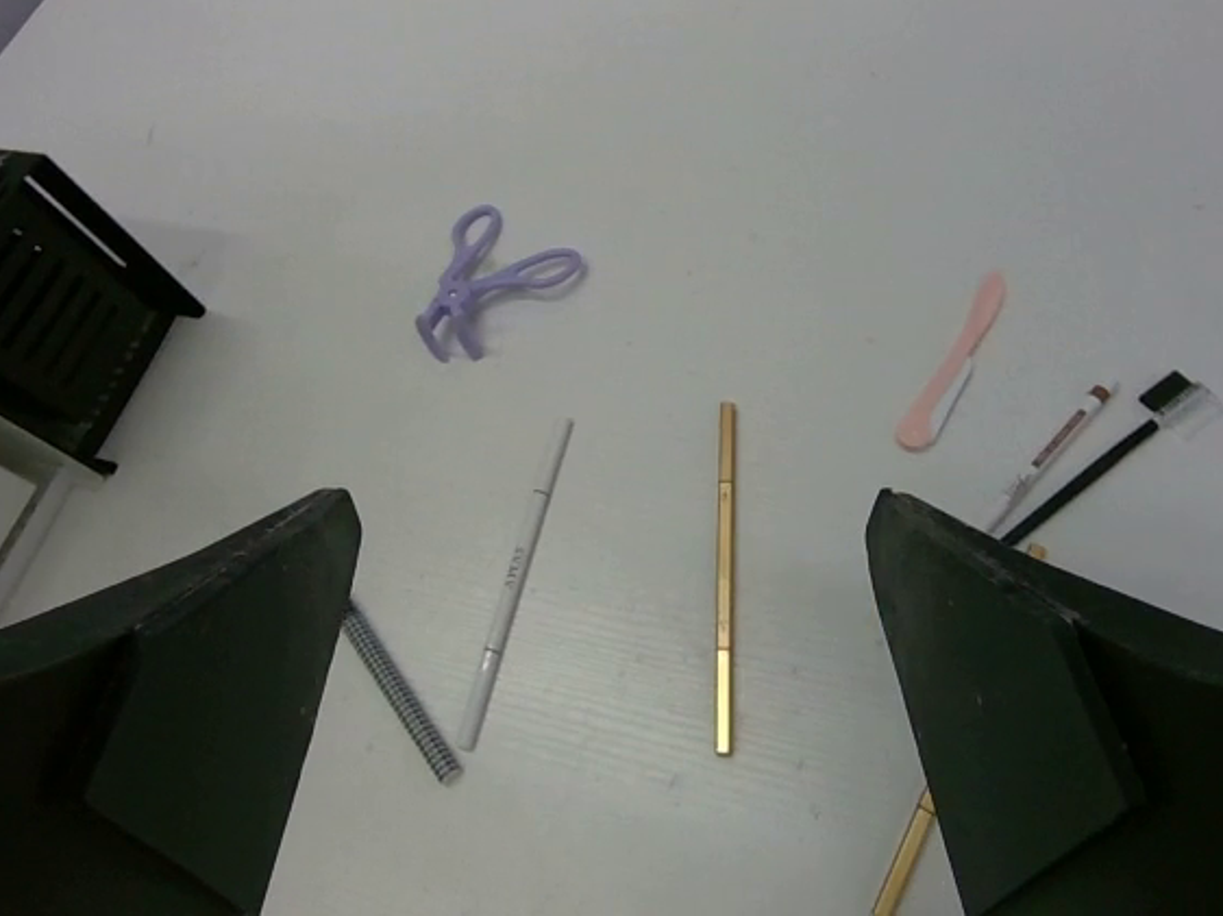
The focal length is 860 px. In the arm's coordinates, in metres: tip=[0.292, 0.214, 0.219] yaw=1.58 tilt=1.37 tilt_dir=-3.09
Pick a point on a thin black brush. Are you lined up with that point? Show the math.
Thin black brush: at (1104, 464)
Spot straight below the gripper: (714, 710)
Offset right in the image ≈ 0.166 m
Offset up in the image ≈ 0.092 m
Image right, in the arm's axes = (cos(yaw), sin(yaw)) = (cos(1.58), sin(1.58)) = (-0.009, 1.000)
Image up, in the arm's axes = (-sin(yaw), cos(yaw)) = (-1.000, -0.009)
Move = offset right * image right + offset up * image up = 0.166 * (-0.009, 1.000) + 0.092 * (-1.000, -0.009) = (-0.093, 0.165) m
Goal = tip + move = (0.292, 0.214) + (-0.093, 0.165) = (0.199, 0.379) m
Length of the move = sqrt((-0.093)^2 + 0.165^2) = 0.189 m
Lined up (within 0.02 m)? 0.189 >= 0.02, so no
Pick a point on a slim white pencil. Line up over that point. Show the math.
Slim white pencil: at (516, 579)
Spot straight below the gripper: (714, 710)
Offset right in the image ≈ -0.083 m
Offset up in the image ≈ 0.057 m
Image right, in the arm's axes = (cos(yaw), sin(yaw)) = (cos(1.58), sin(1.58)) = (-0.009, 1.000)
Image up, in the arm's axes = (-sin(yaw), cos(yaw)) = (-1.000, -0.009)
Move = offset right * image right + offset up * image up = -0.083 * (-0.009, 1.000) + 0.057 * (-1.000, -0.009) = (-0.056, -0.084) m
Goal = tip + move = (0.292, 0.214) + (-0.056, -0.084) = (0.236, 0.130) m
Length of the move = sqrt((-0.056)^2 + (-0.084)^2) = 0.101 m
Lined up to begin with (within 0.02 m)? 0.101 >= 0.02, so no
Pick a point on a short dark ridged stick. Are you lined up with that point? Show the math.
Short dark ridged stick: at (403, 688)
Spot straight below the gripper: (714, 710)
Offset right in the image ≈ -0.131 m
Offset up in the image ≈ 0.011 m
Image right, in the arm's axes = (cos(yaw), sin(yaw)) = (cos(1.58), sin(1.58)) = (-0.009, 1.000)
Image up, in the arm's axes = (-sin(yaw), cos(yaw)) = (-1.000, -0.009)
Move = offset right * image right + offset up * image up = -0.131 * (-0.009, 1.000) + 0.011 * (-1.000, -0.009) = (-0.010, -0.131) m
Goal = tip + move = (0.292, 0.214) + (-0.010, -0.131) = (0.282, 0.083) m
Length of the move = sqrt((-0.010)^2 + (-0.131)^2) = 0.131 m
Lined up (within 0.02 m)? 0.131 >= 0.02, so no
